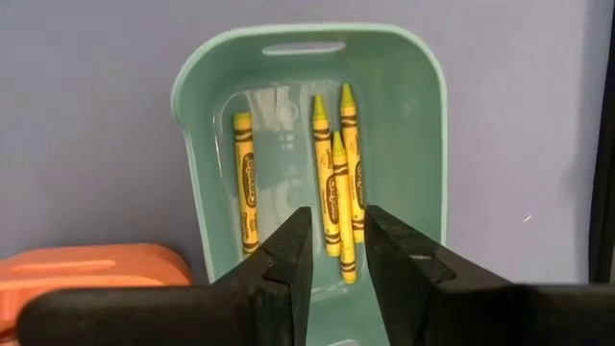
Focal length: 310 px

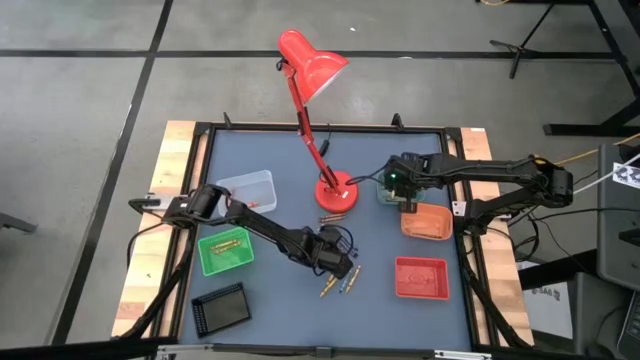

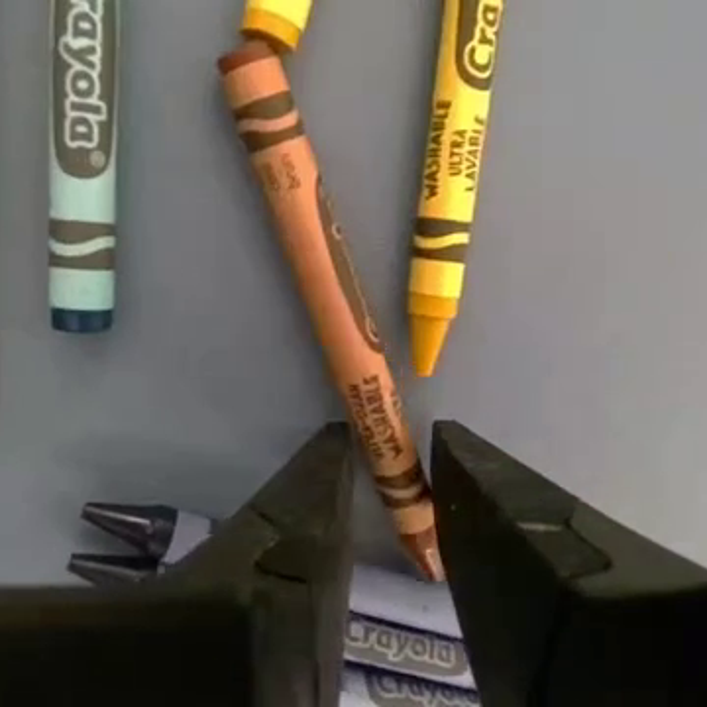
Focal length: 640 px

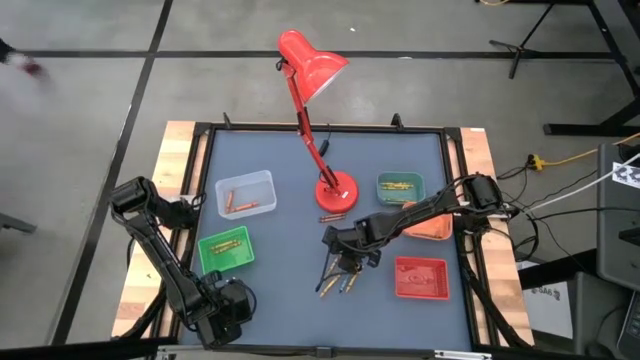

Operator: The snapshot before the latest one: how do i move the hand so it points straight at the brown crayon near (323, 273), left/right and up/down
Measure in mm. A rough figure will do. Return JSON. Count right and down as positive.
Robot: {"right_mm": -10, "down_mm": -35}
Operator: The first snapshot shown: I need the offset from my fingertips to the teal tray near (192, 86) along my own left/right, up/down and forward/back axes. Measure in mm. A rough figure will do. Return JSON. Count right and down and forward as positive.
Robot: {"right_mm": -50, "down_mm": -46, "forward_mm": 16}
